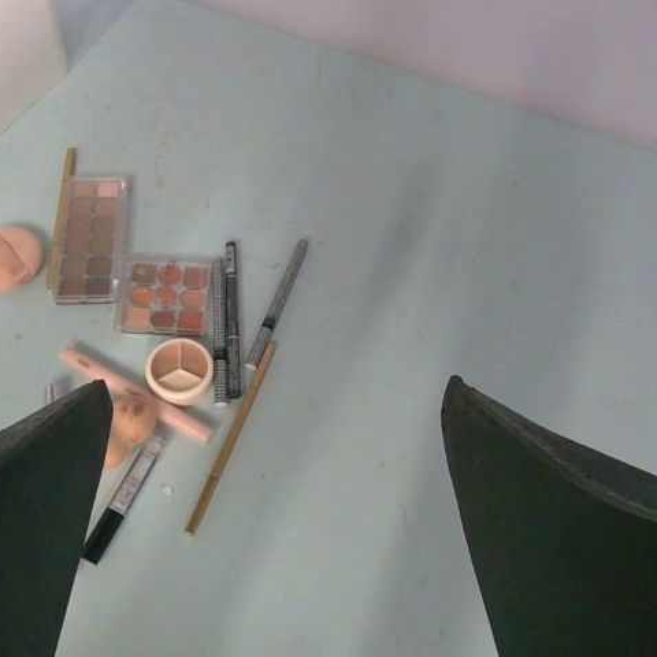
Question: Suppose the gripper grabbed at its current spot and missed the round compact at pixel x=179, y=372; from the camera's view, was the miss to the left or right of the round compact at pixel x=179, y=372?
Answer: right

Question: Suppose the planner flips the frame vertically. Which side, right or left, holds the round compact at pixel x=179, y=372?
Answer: left

